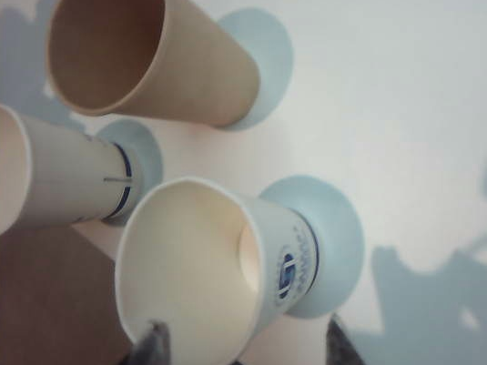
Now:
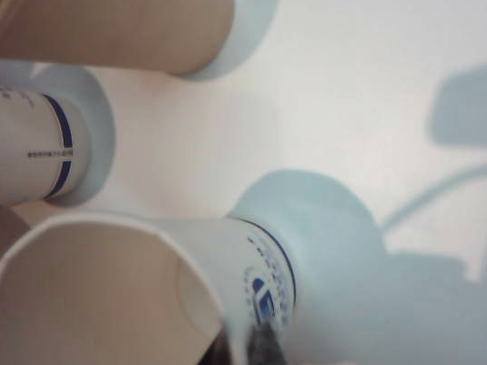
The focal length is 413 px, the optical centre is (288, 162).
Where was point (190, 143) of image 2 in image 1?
[223, 175]
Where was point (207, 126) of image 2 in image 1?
[236, 163]
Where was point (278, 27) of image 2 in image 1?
[291, 94]
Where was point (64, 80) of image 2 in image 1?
[125, 129]
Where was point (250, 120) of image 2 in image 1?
[269, 158]
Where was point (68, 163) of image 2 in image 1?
[128, 188]
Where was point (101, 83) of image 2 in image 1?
[153, 133]
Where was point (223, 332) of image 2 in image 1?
on the gripper
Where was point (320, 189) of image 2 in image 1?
[319, 206]
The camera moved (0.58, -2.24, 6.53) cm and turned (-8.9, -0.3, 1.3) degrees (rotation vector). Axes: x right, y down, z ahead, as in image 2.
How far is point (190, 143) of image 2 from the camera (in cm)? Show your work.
Match in image 1: (223, 175)
Lens distortion: small
Corrected for the turn = (223, 175) rotated by (8.9, 0.3, -1.3) degrees = (224, 112)
Parallax in x = 224 − 190 = 34 px
Pixels from centre = 224 − 288 = -64 px
Depth = (focal length × move right − pixels from centre × move ahead) ÷ parallax = (413 × 0.58 − (-64) × 6.53) ÷ 34 = (239.54 − (-417.92)) ÷ 34 = 657.46 ÷ 34 = 19.3 cm
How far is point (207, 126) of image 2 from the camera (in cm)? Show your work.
Match in image 1: (236, 163)
Lens distortion: small
Corrected for the turn = (236, 163) rotated by (8.9, 0.3, -1.3) degrees = (237, 100)
Parallax in x = 237 − 207 = 30 px
Pixels from centre = 237 − 288 = -51 px
Depth = (focal length × move right − pixels from centre × move ahead) ÷ parallax = (413 × 0.58 − (-51) × 6.53) ÷ 30 = (239.54 − (-333.03)) ÷ 30 = 572.57 ÷ 30 = 19.1 cm
